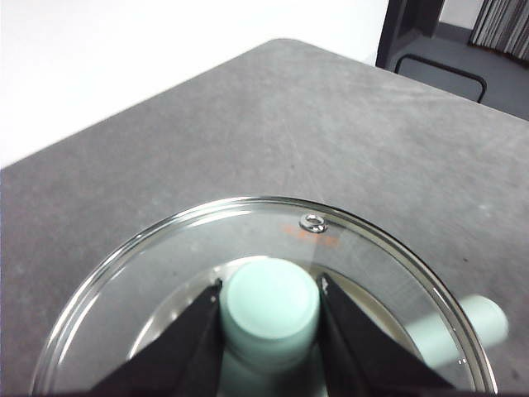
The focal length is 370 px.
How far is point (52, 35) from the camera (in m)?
0.465
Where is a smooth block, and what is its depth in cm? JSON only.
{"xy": [270, 297], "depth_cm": 10.2}
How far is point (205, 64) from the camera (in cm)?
70.5
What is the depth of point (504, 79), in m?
2.433
